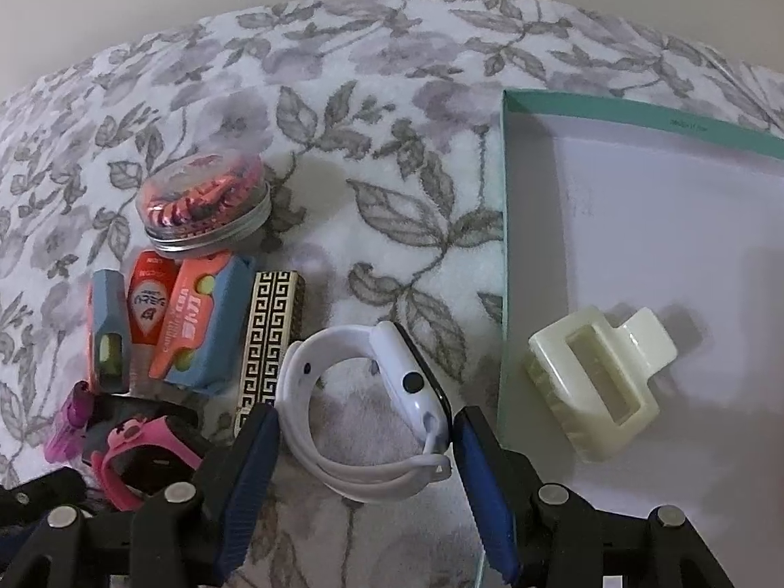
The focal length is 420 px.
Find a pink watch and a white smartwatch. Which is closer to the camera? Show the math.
Pink watch: at (163, 433), depth ≈ 13.8 cm
White smartwatch: at (413, 387), depth ≈ 11.2 cm
Comparison: 11.2 < 13.8
Closer: white smartwatch
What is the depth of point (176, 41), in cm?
34.4
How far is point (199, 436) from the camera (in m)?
0.15
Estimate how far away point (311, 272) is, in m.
0.20
